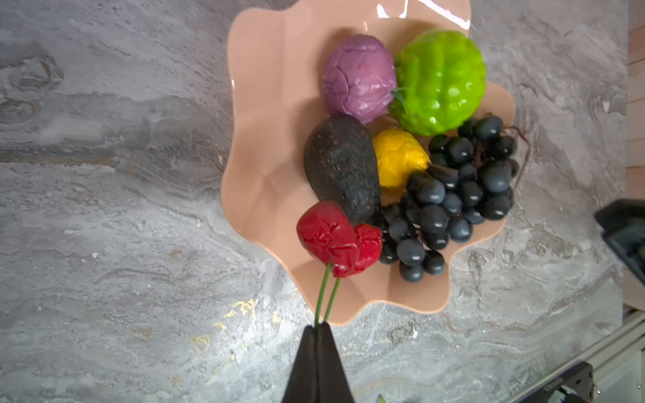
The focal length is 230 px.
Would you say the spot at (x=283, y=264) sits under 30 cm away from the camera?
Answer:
Yes
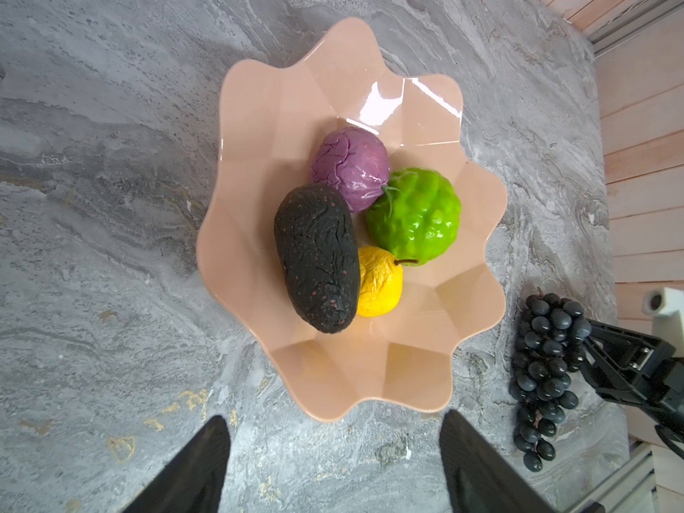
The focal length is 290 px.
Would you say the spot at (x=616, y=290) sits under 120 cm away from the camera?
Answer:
Yes
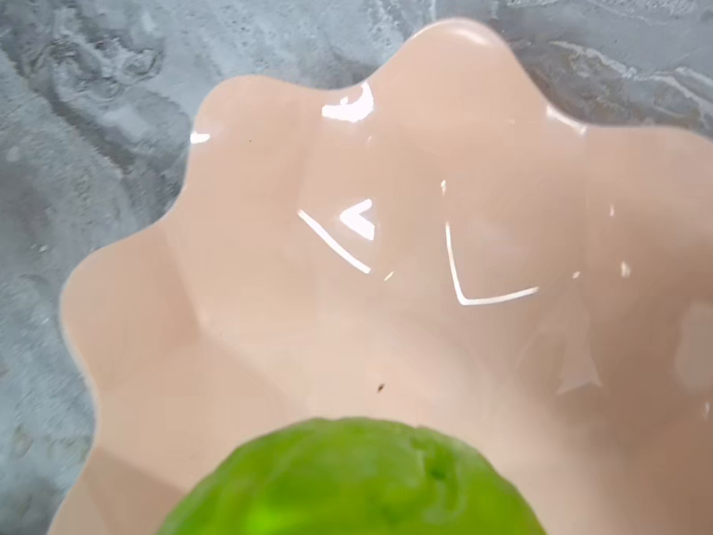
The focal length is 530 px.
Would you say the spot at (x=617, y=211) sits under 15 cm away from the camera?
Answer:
No
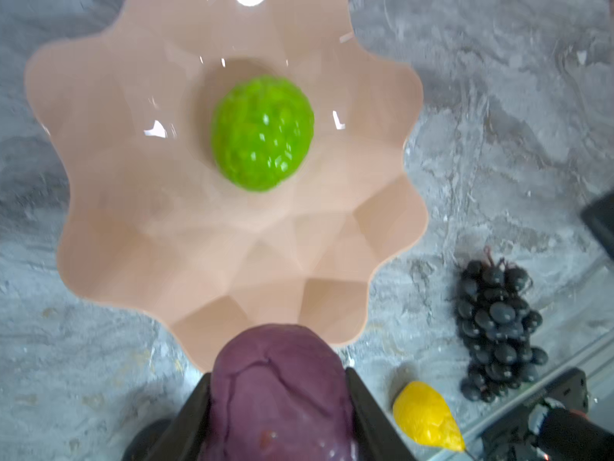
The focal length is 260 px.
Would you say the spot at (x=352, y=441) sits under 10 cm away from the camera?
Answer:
Yes
